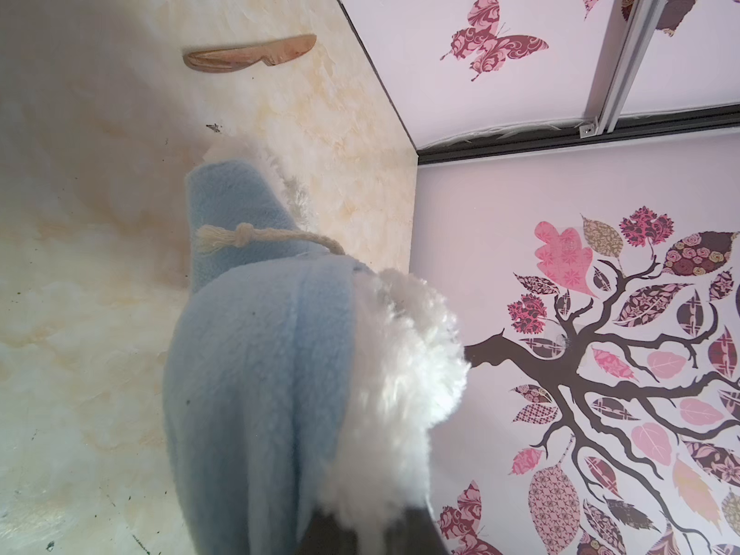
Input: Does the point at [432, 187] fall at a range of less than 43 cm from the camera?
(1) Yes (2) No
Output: (2) No
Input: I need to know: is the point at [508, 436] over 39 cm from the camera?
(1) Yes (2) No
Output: (1) Yes
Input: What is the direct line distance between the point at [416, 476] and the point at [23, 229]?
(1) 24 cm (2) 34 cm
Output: (1) 24 cm
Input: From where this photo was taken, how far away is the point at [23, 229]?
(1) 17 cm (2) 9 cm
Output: (1) 17 cm
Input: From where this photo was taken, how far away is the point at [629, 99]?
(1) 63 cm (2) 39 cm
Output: (1) 63 cm
